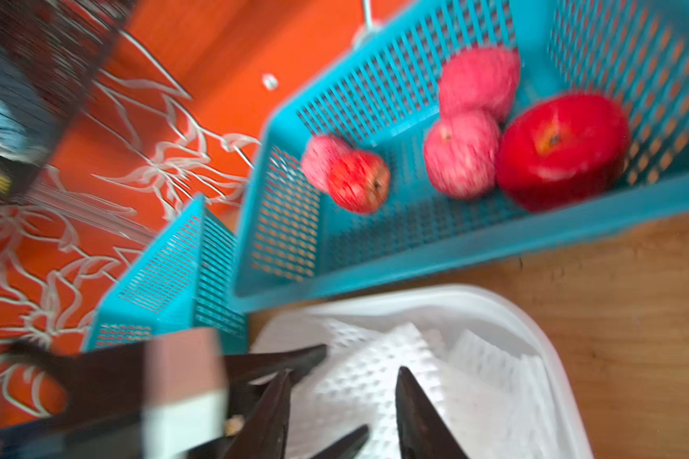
1. With the camera held level facing north, which way from centre lies the apple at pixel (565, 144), east or west? Answer in JSON.
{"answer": "east"}
2. As a diptych made by cutting this image in two, which panel shows the apple, left or right? Answer in JSON.
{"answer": "right"}
